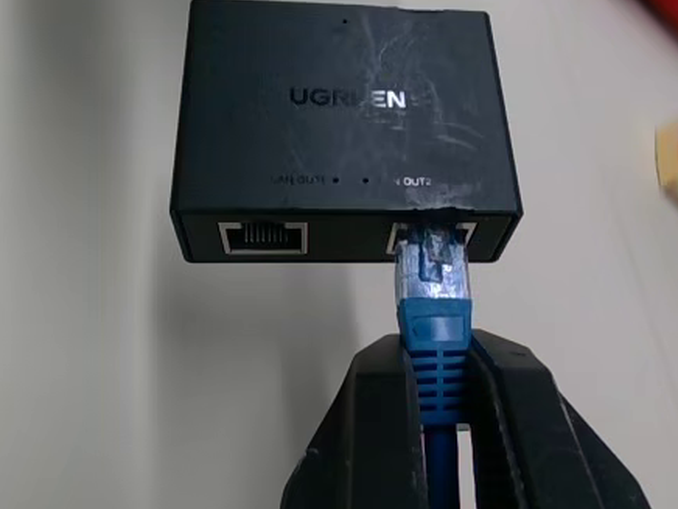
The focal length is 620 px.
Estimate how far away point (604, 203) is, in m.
0.29
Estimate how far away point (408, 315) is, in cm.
9.8
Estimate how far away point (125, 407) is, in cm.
12.9
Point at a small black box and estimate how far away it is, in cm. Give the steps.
Position in the image: (341, 125)
Opposite edges: (179, 130), (507, 130)
Size in the image = 507 − 179 = 328 px
Actual size ≈ 5.6 cm
Distance from the camera = focal length × actual size ÷ size in the image = 620 × 5.6 ÷ 328 = 10.6 cm
